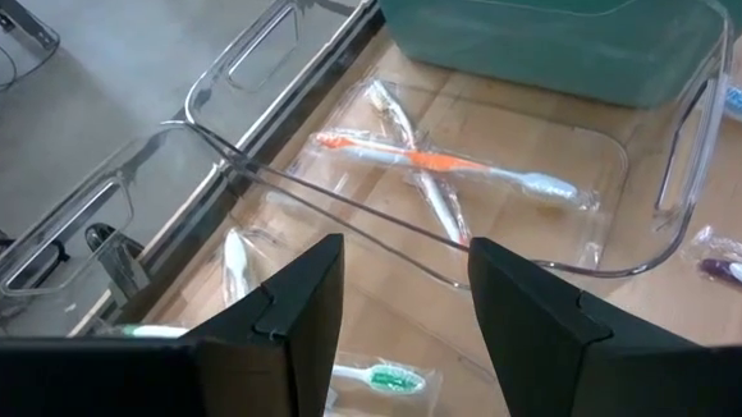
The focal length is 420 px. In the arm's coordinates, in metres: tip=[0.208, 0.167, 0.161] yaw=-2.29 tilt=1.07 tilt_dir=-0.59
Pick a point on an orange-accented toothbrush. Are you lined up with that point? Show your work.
Orange-accented toothbrush: at (434, 160)
Where the gripper would land if it went straight down: (456, 401)
Gap right in the picture ≈ 0.006 m, ignoring height (the point only appears left of the landing spot because of the viewpoint)
Gap up in the picture ≈ 0.148 m
Picture right, in the arm's axes = (cos(yaw), sin(yaw)) = (cos(-2.29), sin(-2.29)) = (-0.659, -0.752)
Picture up, in the arm's axes = (-sin(yaw), cos(yaw)) = (0.752, -0.659)
Move = gap right · picture right + gap up · picture up = 0.006 · (-0.659, -0.752) + 0.148 · (0.752, -0.659) = (0.107, -0.102) m
Goal = tip + move = (0.208, 0.167) + (0.107, -0.102) = (0.315, 0.065) m
Distance to move = √(0.107² + (-0.102)²) = 0.148 m
Lined up (within 0.02 m)? 0.148 ≥ 0.02, so no
